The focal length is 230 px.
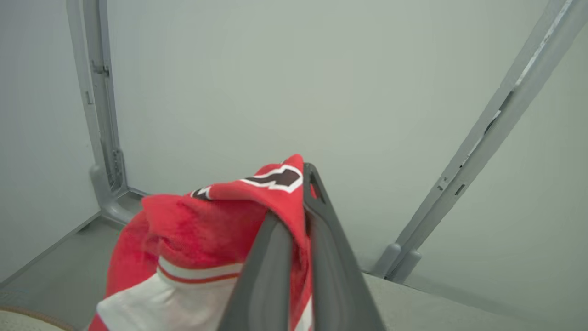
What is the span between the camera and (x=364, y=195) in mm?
628

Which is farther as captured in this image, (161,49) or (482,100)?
(161,49)

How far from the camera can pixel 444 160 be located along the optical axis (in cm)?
54.4

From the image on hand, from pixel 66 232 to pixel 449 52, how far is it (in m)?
1.10

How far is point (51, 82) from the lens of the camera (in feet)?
1.54

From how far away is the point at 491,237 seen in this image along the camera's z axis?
598 millimetres

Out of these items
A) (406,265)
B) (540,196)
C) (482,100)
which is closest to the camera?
(482,100)

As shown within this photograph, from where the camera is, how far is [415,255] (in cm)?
67.8

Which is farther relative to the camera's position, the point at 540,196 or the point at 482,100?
the point at 540,196

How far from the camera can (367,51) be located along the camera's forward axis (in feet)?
1.60

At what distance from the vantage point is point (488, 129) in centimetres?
50.1

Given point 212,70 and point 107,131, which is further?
point 107,131

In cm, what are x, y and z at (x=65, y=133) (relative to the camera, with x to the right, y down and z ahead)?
(-57.0, -6.3, 53.3)

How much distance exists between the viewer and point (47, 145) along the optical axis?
0.50m

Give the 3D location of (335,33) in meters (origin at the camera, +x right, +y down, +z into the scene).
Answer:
(0.093, -0.274, 0.486)

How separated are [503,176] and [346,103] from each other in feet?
1.40

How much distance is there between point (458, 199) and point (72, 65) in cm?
101.4

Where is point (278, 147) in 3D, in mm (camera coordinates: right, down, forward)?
(-42, -32, 624)

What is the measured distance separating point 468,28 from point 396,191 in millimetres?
397

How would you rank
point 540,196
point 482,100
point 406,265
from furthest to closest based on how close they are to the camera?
point 406,265 > point 540,196 > point 482,100

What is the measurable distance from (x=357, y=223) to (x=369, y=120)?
31.6 centimetres

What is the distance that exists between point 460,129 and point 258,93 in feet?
1.62

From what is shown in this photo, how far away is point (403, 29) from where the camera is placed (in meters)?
0.46
